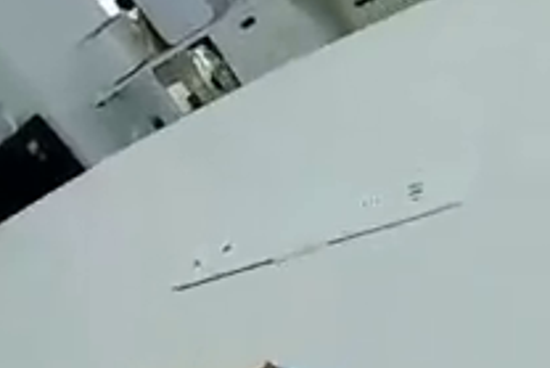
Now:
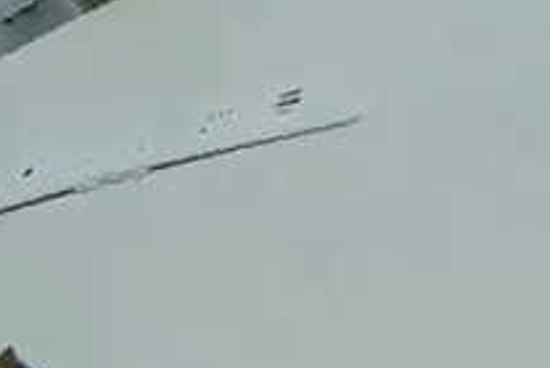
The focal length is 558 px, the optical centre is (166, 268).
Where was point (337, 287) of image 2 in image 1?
[464, 302]
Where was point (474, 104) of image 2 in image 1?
[530, 186]
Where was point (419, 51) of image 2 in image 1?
[493, 148]
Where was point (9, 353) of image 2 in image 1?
[266, 364]
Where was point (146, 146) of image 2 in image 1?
[316, 227]
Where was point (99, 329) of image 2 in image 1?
[324, 343]
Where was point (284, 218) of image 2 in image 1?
[427, 268]
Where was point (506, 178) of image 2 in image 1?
[549, 232]
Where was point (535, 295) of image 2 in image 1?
out of view
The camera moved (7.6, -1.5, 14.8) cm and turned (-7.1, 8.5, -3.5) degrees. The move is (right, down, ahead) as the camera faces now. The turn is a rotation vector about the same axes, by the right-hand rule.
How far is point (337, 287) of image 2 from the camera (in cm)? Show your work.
Same point in image 1: (464, 302)
Lens distortion: too large to triangulate
Depth by eye ≈ 17.7 cm
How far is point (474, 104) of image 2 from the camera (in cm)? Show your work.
Same point in image 1: (530, 186)
Lens distortion: too large to triangulate
Depth by eye ≈ 20.9 cm
